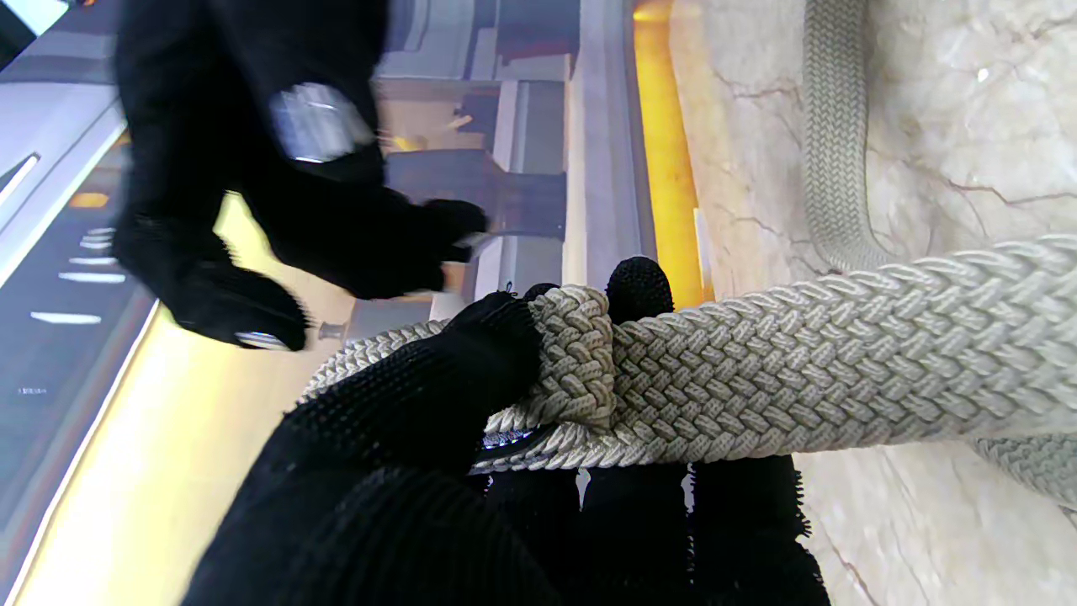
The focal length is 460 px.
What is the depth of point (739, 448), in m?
0.097
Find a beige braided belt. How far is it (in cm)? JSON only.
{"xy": [918, 352], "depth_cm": 8.8}
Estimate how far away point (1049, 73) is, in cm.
15.8
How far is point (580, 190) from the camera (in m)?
0.614
